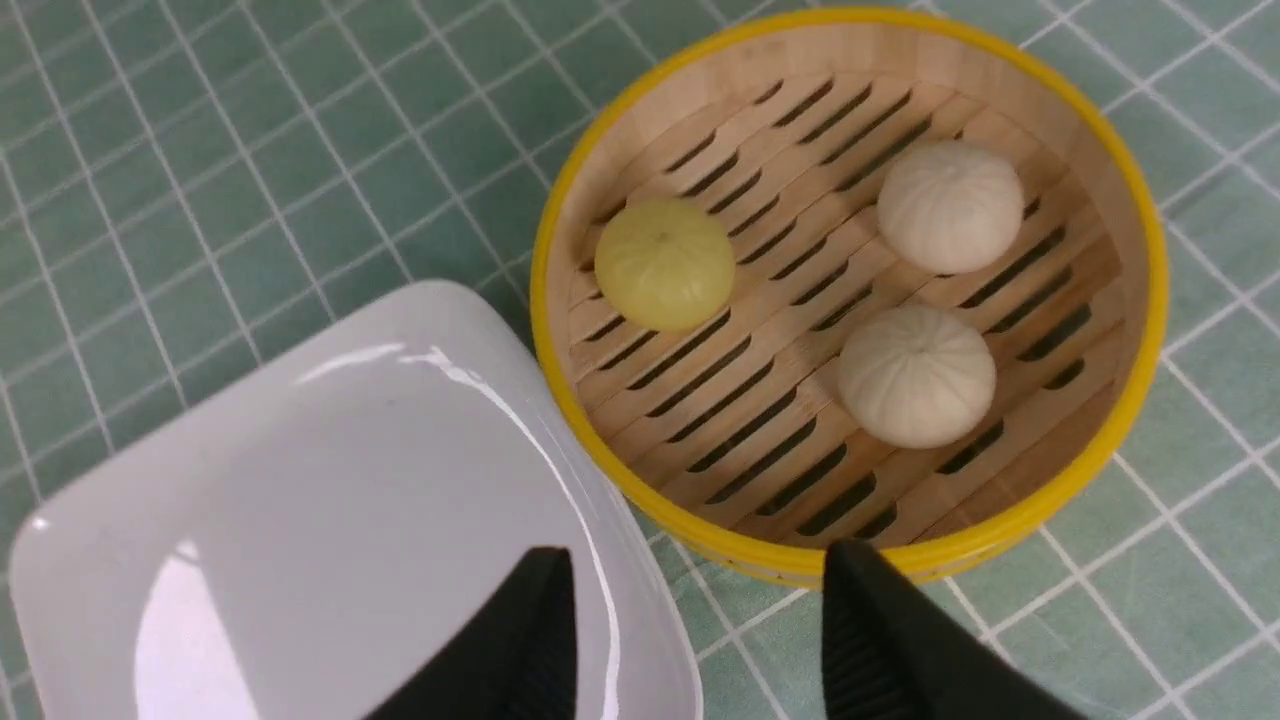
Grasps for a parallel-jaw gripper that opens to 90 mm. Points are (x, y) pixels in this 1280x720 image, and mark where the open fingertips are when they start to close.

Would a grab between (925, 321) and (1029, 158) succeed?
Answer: No

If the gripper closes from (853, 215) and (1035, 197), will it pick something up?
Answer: Yes

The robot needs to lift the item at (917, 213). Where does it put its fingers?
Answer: [[850, 206], [1043, 240]]

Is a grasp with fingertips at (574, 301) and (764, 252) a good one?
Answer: No

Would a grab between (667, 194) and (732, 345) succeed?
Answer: Yes

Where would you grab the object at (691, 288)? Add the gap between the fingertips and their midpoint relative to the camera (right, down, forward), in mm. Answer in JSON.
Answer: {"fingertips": [[636, 378], [739, 197]], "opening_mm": 89, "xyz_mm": [12, -37, 368]}

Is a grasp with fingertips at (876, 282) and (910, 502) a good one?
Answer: Yes

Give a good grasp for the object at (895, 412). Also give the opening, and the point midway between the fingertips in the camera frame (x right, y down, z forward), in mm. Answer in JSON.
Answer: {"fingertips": [[809, 361], [1019, 412]], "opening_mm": 77, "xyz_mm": [94, 4, 338]}

